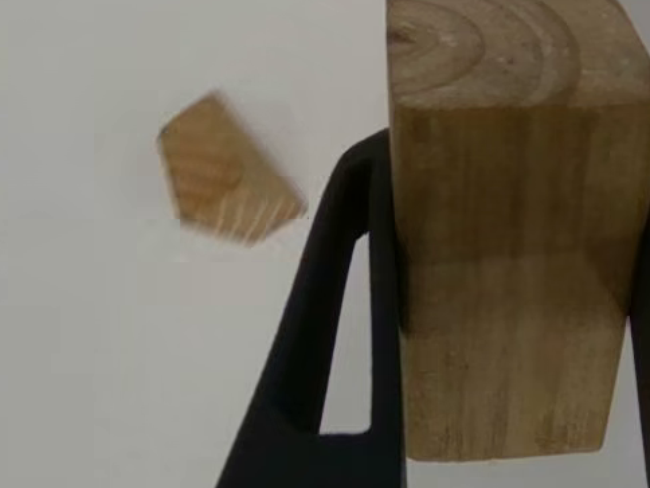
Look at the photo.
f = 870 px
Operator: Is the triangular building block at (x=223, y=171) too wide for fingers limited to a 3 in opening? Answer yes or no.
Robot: No
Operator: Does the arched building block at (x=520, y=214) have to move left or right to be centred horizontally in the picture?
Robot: Left
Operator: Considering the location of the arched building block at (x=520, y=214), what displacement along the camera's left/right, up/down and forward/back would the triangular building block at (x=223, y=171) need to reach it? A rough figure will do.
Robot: 3 in right, 0 in down, 6 in back
